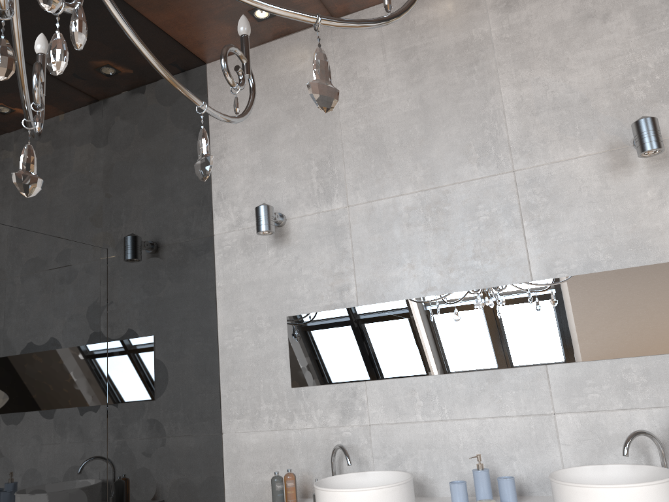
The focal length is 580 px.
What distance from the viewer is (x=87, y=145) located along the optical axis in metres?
2.63

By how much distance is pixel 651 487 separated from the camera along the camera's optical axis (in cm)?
198

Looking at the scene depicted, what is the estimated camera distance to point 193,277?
125 inches

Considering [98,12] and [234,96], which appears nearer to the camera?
[98,12]

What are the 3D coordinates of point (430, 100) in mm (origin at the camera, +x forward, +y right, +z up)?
(3028, 500, 787)

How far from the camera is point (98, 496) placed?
92.7 inches

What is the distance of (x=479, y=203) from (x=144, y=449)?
1.95m

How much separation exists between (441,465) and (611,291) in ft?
3.61

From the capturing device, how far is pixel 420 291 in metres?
2.87

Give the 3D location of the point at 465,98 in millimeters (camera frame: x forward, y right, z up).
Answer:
(2952, 667, 777)

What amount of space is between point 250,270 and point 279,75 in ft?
3.86

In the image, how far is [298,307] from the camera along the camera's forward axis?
313cm

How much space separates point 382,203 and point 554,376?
3.87 ft

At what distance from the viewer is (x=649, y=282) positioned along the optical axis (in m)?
2.47

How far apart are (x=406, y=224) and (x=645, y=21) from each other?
56.6 inches

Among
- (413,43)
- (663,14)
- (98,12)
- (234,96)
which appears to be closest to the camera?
(663,14)

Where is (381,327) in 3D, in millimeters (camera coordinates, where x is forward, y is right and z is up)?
(2915, 235, -383)

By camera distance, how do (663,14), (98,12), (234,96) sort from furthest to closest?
(234,96)
(98,12)
(663,14)

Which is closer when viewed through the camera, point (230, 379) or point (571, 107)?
point (571, 107)

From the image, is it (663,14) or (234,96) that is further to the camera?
(234,96)

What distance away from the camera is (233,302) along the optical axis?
3.30 m

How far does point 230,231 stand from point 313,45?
46.9 inches

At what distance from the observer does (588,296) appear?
8.39 ft
